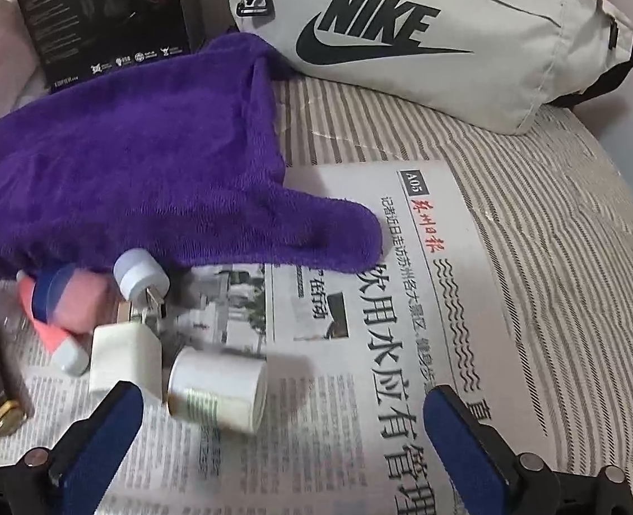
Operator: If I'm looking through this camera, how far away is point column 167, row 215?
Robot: Around 15.5 cm
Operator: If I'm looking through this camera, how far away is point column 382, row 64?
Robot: Around 25.3 cm
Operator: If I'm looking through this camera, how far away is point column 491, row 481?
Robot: Around 6.3 cm
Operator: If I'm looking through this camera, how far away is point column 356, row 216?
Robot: Around 16.9 cm
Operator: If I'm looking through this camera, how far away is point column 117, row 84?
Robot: Around 26.5 cm
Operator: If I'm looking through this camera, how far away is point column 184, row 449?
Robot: Around 12.8 cm
